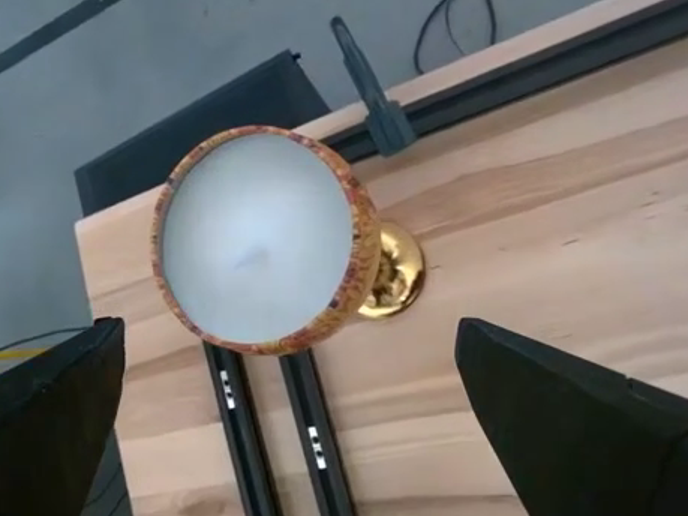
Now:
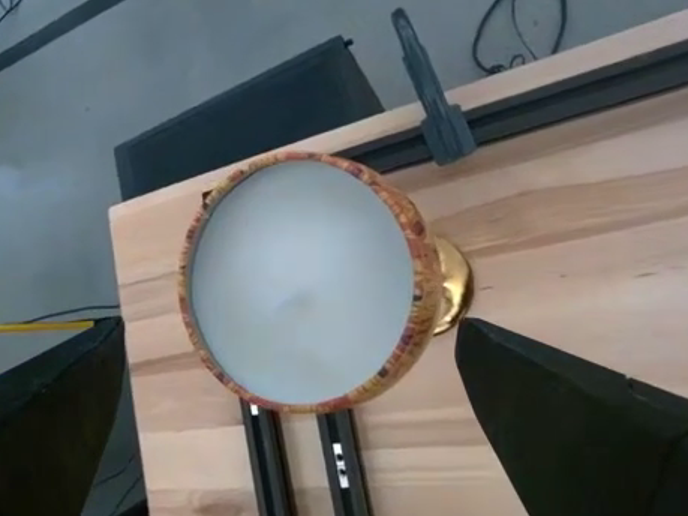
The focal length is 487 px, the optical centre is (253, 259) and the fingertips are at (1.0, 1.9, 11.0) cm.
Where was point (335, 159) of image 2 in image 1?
[279, 129]
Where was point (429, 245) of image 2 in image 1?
[364, 197]
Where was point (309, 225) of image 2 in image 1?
[263, 190]
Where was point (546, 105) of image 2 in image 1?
[475, 96]
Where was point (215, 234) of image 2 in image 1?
[181, 206]
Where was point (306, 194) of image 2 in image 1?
[259, 164]
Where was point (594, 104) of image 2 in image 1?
[517, 92]
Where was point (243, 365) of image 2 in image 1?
[213, 319]
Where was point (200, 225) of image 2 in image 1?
[167, 199]
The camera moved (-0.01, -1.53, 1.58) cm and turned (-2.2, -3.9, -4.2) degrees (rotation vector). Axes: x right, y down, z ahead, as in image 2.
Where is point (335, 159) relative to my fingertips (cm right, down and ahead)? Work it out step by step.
Same point in image 1: (279, 129)
Lens distortion: small
Corrected for the turn = (279, 129) rotated by (2.2, 3.9, 4.2) degrees = (323, 111)
Shift in y = 111 - 159 = -48 px
Pixels from centre = 111 - 259 = -148 px
Depth = (focal length * move down - pixels from centre * move ahead) / shift = (487 * (-1.53) - (-148) * 1.58) / (-48) = (-745.11 - (-233.84)) / (-48) = -511.27 / (-48) = 10.7 cm
Right of the camera = (x - centre x) * depth / focal length = (335 - 253) * 10.7 / 487 = 1.8 cm
Down from the camera = (y - centre y) * depth / focal length = (159 - 259) * 10.7 / 487 = -2.2 cm
From the fingertips = (right, down, depth) - fingertips = (1.8, -2.2, 10.7) - (1.0, 1.9, 11.0) = (0.8, -4.1, -0.3) cm
Would the fingertips close on that exact spot? no
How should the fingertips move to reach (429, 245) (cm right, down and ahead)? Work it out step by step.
Same point in image 1: (364, 197)
Lens distortion: small
Corrected for the turn = (364, 197) rotated by (2.2, 3.9, 4.2) degrees = (405, 186)
Shift in y = 186 - 245 = -59 px
Pixels from centre = 186 - 259 = -73 px
Depth = (focal length * move down - pixels from centre * move ahead) / shift = (487 * (-1.53) - (-73) * 1.58) / (-59) = (-745.11 - (-115.34)) / (-59) = -629.77 / (-59) = 10.7 cm
Right of the camera = (x - centre x) * depth / focal length = (429 - 253) * 10.7 / 487 = 3.9 cm
Down from the camera = (y - centre y) * depth / focal length = (245 - 259) * 10.7 / 487 = -0.3 cm
From the fingertips = (right, down, depth) - fingertips = (3.9, -0.3, 10.7) - (1.0, 1.9, 11.0) = (2.9, -2.2, -0.3) cm
Would the fingertips close on that exact spot? no
